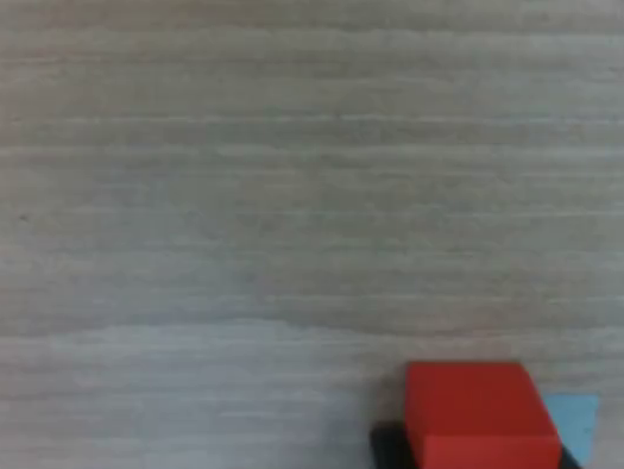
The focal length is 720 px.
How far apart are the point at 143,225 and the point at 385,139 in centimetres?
5.1

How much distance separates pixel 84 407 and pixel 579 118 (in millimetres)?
119

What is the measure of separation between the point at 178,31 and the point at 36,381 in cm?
8.2

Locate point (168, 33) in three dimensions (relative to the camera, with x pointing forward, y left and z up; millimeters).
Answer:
(130, 26, 36)

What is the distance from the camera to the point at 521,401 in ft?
0.465

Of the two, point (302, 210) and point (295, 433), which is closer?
point (302, 210)

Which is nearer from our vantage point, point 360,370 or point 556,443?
point 556,443

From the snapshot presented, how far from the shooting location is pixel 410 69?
0.133m

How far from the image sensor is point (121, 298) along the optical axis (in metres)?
0.151

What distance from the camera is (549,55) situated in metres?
0.131

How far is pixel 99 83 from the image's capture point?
134mm

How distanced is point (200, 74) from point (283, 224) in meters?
0.033

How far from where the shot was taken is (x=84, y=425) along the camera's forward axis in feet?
0.537

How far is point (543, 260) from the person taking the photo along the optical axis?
0.483 feet

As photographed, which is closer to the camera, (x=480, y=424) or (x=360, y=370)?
(x=480, y=424)

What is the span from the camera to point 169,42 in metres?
0.131

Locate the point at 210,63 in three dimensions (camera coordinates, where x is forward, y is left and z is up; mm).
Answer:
(132, 18, 31)

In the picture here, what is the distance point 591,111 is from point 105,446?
125 mm

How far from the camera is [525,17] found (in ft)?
0.423

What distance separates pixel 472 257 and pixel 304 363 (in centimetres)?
4.2

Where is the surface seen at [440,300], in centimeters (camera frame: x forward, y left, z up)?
(15.1, -2.7, -1.4)
